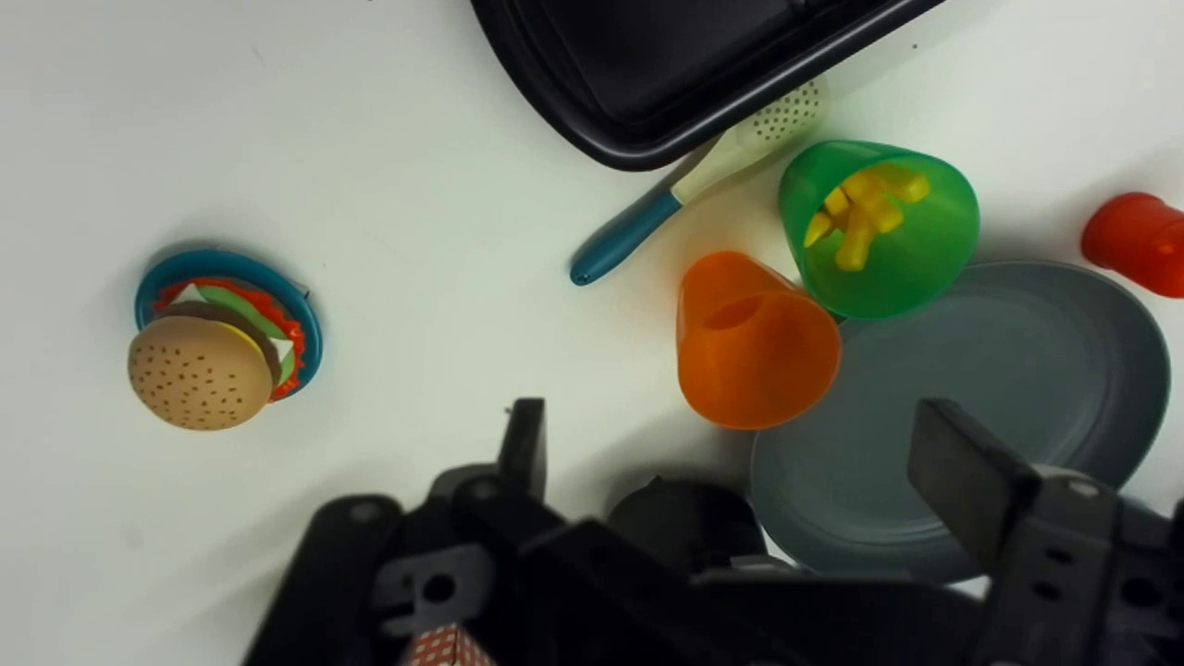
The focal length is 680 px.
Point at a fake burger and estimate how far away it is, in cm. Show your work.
Location: (199, 371)
Edges: (217, 277), (217, 429)
Size in pixels = 429 - 277 = 152 px
Physical size ~ 7.9 cm
Distance from the camera = focal length * physical size / size in pixels = 680 * 7.9 / 152 = 35.3 cm
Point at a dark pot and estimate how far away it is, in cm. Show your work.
Location: (679, 519)
Edges: (641, 487), (742, 556)
Size in pixels = sqrt((742 - 641)**2 + (556 - 487)**2) = 122 px
Physical size ~ 8.0 cm
Distance from the camera = focal length * physical size / size in pixels = 680 * 8.0 / 122 = 44.6 cm
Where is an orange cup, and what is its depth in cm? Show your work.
Location: (758, 362)
Edges: (758, 263), (758, 429)
Size in pixels = 429 - 263 = 166 px
Physical size ~ 8.5 cm
Distance from the camera = focal length * physical size / size in pixels = 680 * 8.5 / 166 = 34.8 cm
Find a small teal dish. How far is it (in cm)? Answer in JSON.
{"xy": [309, 324], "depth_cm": 37.6}
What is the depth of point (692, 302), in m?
0.35
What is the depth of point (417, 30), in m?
0.32
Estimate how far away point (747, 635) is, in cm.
7.6
